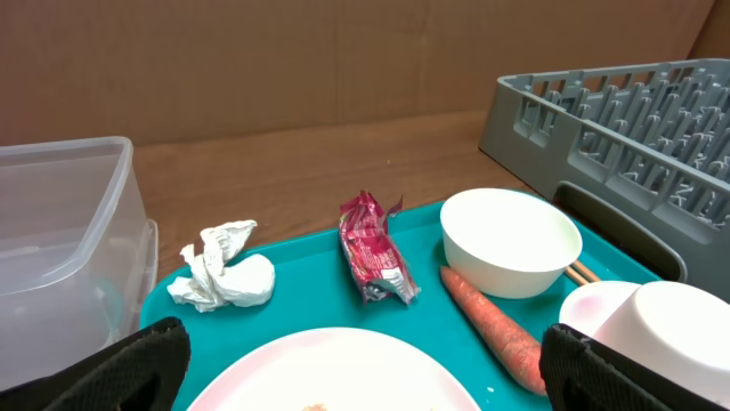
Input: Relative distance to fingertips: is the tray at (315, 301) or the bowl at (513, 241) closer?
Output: The tray.
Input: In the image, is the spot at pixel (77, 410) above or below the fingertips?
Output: Below.
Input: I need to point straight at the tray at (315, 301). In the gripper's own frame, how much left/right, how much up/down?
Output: 4.2 centimeters to the left and 13.7 centimeters down.
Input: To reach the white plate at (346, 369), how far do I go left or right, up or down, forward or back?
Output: 1.3 centimeters to the left, 13.7 centimeters down and 10.5 centimeters forward.
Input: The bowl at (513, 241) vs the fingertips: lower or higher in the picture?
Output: Higher.
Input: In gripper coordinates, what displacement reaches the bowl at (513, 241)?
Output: 14.0 centimeters to the right, 11.1 centimeters down and 22.9 centimeters forward.
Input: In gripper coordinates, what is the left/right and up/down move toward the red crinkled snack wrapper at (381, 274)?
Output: 1.4 centimeters to the right and 12.3 centimeters down.
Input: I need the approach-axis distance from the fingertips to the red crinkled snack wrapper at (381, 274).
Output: 19.4 centimeters.
